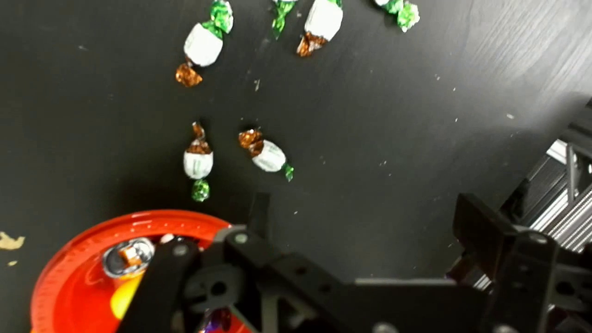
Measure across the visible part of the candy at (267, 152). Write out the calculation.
Actual size ≈ 2.2 cm
Endpoints: (257, 165), (275, 145)
Apparent size = sqrt((275 - 257)^2 + (165 - 145)^2) = 27 px
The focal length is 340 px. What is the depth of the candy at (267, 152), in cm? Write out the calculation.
Depth = focal length * actual size / apparent size = 340 * 2.2 / 27 = 27.7 cm
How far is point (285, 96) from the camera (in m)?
0.257
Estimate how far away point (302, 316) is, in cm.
8.3
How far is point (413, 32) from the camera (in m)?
0.246
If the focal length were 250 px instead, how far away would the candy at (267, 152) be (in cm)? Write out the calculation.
Depth = focal length * actual size / apparent size = 250 * 2.2 / 27 = 20.4 cm
